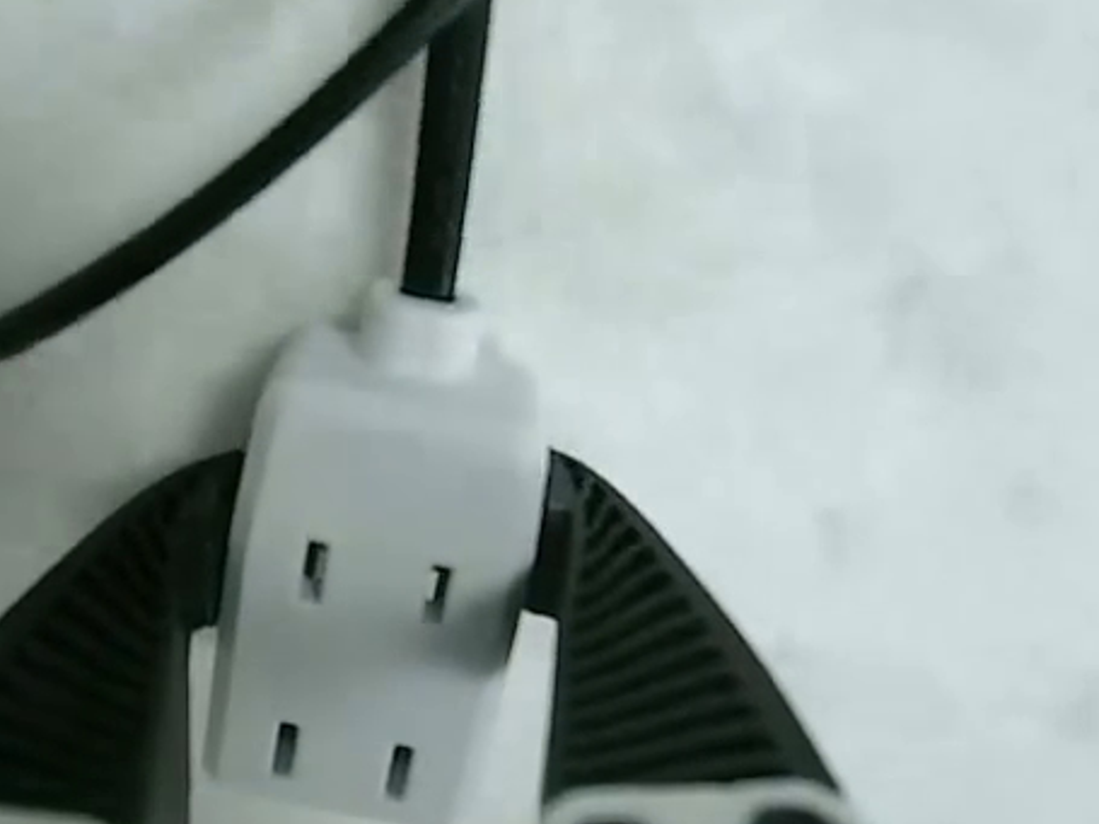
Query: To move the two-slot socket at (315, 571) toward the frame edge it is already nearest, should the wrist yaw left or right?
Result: right
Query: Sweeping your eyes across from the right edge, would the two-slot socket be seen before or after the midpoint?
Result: after
